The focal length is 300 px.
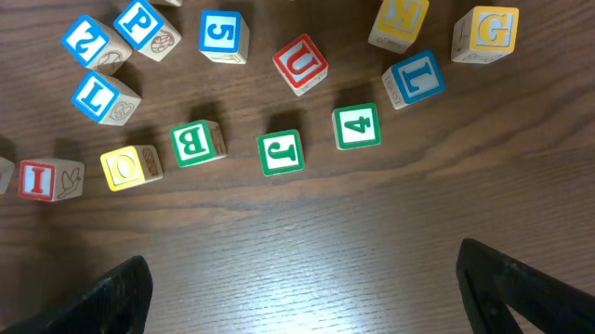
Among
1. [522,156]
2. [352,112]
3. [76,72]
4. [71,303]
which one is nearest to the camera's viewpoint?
[71,303]

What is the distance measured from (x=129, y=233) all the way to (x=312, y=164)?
0.565ft

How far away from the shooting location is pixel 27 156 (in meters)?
0.267

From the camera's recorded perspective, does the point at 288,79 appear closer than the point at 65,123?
Yes

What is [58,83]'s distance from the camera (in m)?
0.260

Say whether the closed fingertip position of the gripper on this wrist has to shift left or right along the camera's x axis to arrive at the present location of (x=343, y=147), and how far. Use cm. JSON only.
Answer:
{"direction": "right", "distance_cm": 3.5}

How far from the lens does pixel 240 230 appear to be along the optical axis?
0.258 metres

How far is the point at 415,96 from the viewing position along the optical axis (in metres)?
0.211

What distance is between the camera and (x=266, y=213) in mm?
255

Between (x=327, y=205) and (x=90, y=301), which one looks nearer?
(x=90, y=301)

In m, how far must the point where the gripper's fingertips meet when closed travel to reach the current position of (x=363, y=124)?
0.145

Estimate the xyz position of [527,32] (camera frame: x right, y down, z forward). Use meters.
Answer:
(0.181, -0.104, 0.232)

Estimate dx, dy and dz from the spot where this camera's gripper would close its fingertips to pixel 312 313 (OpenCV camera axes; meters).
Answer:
(0.016, 0.092, 0.163)

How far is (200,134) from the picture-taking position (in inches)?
8.80

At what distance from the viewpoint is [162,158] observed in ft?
0.847

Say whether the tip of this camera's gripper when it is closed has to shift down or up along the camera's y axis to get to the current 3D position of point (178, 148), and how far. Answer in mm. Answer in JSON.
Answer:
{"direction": "up", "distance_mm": 47}

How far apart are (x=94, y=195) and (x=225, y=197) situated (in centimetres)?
11.9

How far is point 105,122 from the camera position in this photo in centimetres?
23.5

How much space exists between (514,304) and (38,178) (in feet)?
0.994

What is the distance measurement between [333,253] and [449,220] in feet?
0.324

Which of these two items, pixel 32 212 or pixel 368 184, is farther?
pixel 32 212

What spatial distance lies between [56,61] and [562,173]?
1.416 feet

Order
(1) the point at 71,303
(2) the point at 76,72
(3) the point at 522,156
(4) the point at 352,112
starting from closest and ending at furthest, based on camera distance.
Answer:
(1) the point at 71,303, (4) the point at 352,112, (3) the point at 522,156, (2) the point at 76,72

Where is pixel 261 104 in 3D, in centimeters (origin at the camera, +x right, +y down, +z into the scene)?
(-2.7, -5.1, 25.0)

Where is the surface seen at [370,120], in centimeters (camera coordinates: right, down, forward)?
(5.4, -3.2, 21.5)

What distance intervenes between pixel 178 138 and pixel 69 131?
118mm

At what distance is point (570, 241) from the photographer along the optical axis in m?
0.239
